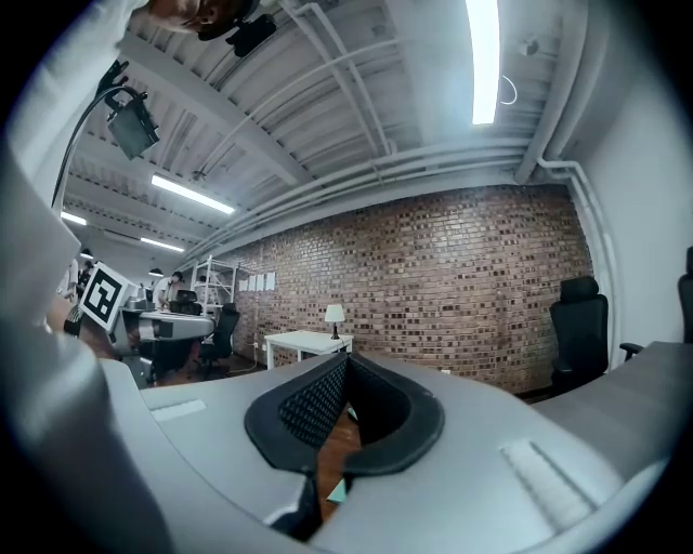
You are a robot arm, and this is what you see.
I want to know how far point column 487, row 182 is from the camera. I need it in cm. Estimated at 144.4 cm.
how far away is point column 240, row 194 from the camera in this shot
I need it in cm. About 244.1 cm.
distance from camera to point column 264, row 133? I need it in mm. It's 1450 mm away.
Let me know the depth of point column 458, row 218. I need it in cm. Close to 156.3 cm.
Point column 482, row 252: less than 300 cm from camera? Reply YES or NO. YES.
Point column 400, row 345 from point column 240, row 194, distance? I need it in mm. My estimate is 3404 mm.
